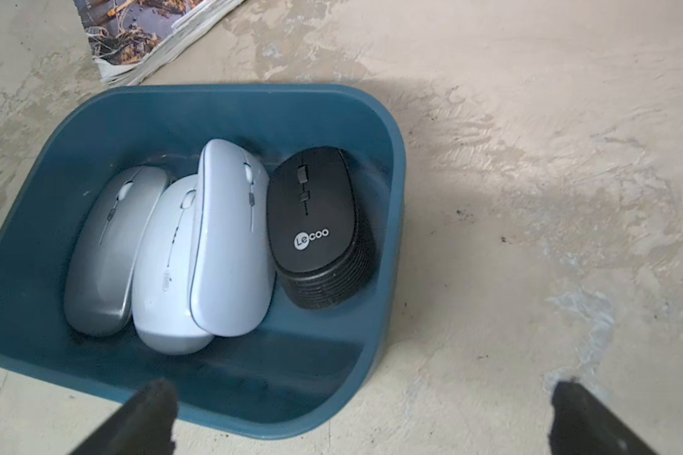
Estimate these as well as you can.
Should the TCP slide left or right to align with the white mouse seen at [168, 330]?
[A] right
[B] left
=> [B]
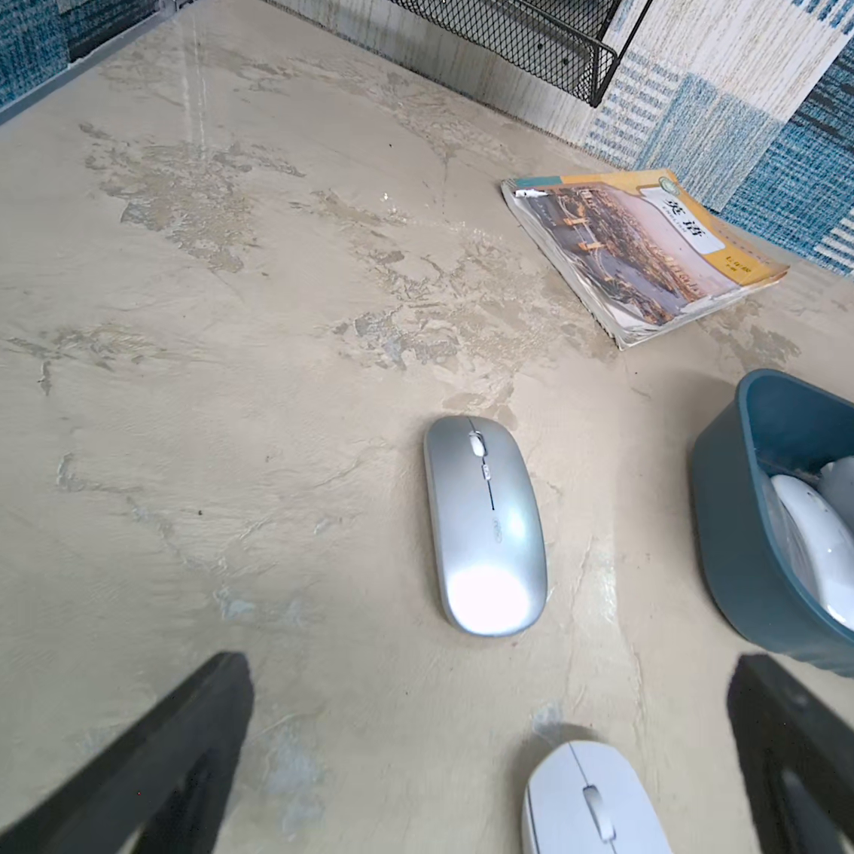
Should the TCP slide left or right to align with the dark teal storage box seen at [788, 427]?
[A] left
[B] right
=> [B]
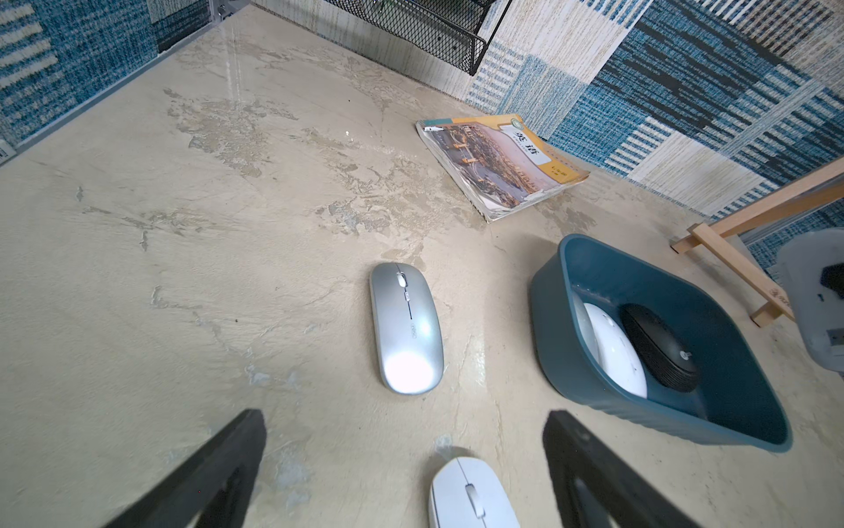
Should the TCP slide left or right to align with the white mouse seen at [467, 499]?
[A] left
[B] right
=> [B]
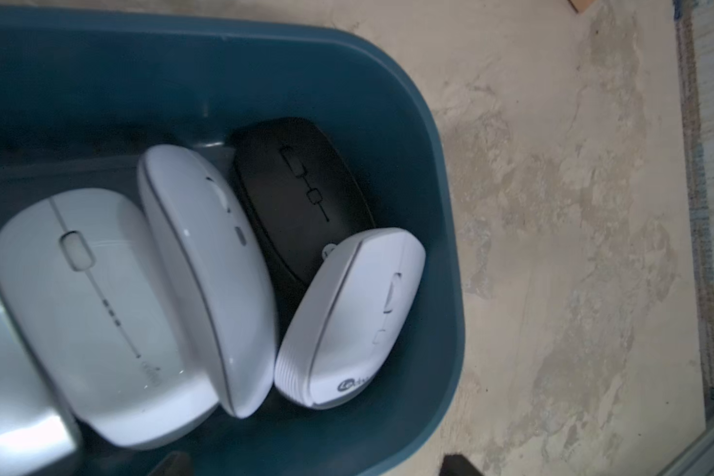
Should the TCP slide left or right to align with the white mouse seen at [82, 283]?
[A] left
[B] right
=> [A]
